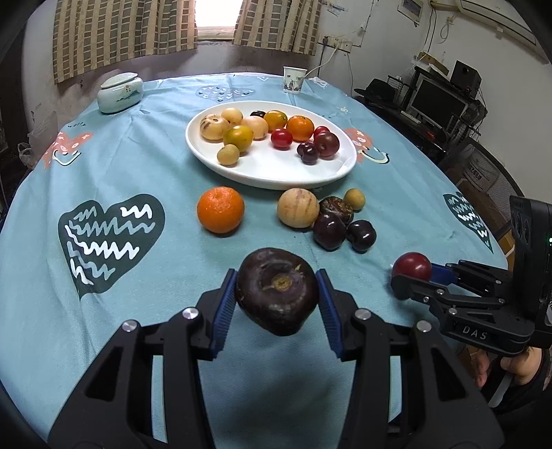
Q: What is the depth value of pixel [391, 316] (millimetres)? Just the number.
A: 163
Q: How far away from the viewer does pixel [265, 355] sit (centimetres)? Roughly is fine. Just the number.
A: 13
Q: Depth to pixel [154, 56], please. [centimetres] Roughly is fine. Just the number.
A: 75
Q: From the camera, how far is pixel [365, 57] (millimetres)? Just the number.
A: 1064
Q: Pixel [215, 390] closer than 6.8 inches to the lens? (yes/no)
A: Yes
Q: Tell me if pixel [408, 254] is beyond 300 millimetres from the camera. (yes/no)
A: No
